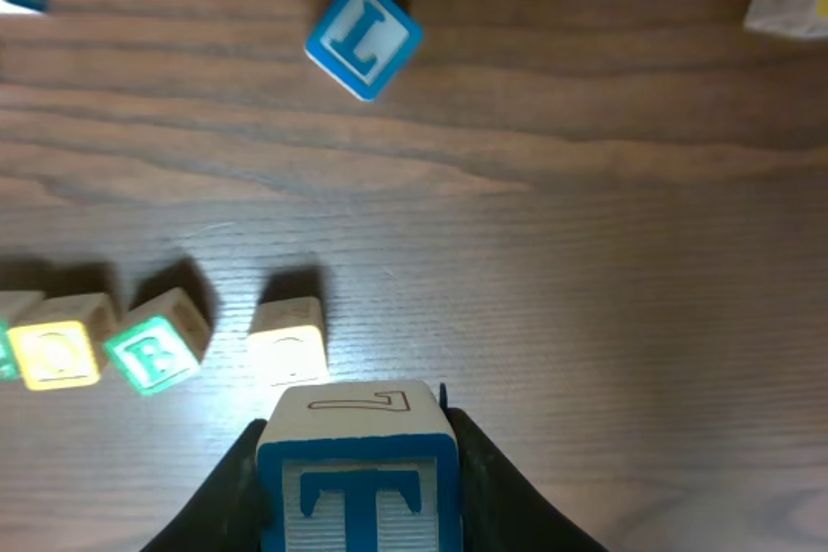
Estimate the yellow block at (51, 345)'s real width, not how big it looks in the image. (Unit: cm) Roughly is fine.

3 centimetres

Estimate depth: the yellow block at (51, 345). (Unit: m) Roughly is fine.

0.20 metres

